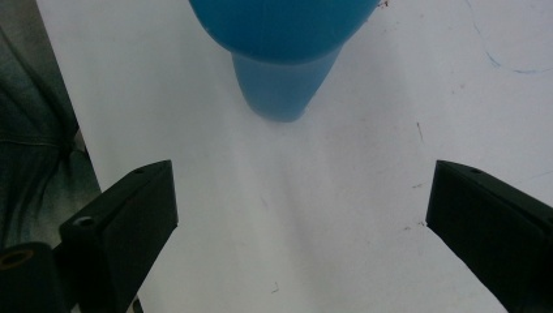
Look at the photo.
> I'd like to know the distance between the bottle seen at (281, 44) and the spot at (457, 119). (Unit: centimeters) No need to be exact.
19 cm
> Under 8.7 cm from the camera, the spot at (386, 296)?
no
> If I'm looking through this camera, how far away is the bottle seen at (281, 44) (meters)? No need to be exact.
That's 0.07 m.
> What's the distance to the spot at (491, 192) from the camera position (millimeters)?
Somewhere near 74 mm.
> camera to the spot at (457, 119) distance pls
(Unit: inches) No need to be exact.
Depth: 8 in.
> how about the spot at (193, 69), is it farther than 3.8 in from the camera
yes
